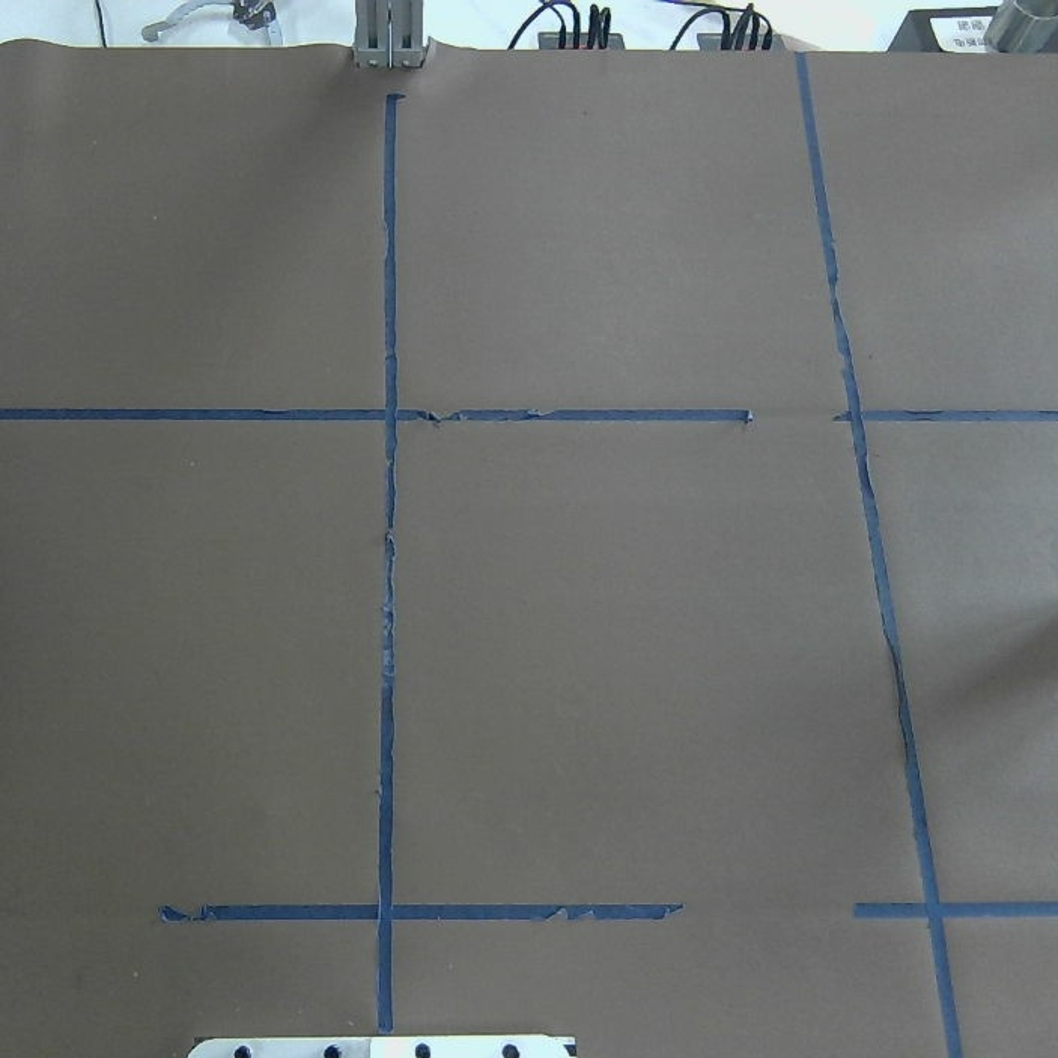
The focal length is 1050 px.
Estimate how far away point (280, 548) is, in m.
0.854
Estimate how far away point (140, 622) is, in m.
0.832
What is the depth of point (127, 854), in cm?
77.0
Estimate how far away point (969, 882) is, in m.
0.766
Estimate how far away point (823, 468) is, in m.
0.888
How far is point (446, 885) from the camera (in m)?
0.764
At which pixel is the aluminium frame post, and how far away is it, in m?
(389, 32), 0.986 m
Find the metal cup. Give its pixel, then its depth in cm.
(1012, 27), 107.7 cm
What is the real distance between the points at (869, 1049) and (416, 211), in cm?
76.9
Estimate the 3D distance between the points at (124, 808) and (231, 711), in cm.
10.5
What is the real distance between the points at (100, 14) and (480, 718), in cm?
92.9
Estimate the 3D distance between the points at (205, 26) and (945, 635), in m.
1.001
